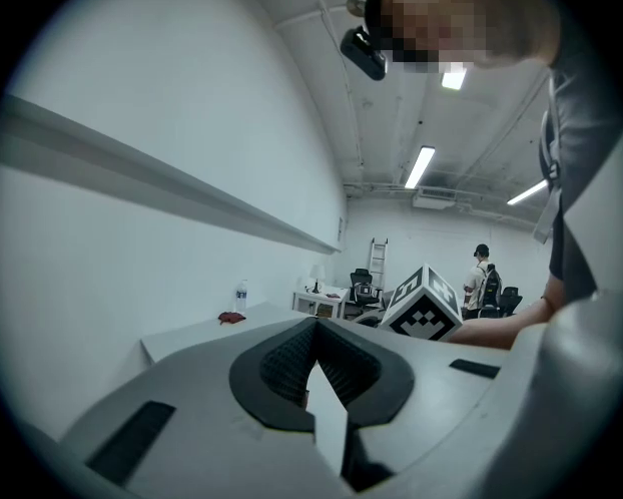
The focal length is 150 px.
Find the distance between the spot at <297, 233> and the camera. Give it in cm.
158

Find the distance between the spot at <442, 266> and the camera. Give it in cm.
336

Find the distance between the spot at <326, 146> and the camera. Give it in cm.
192

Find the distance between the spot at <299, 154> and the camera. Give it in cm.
121

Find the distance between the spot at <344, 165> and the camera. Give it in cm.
273

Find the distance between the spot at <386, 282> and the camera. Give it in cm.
373

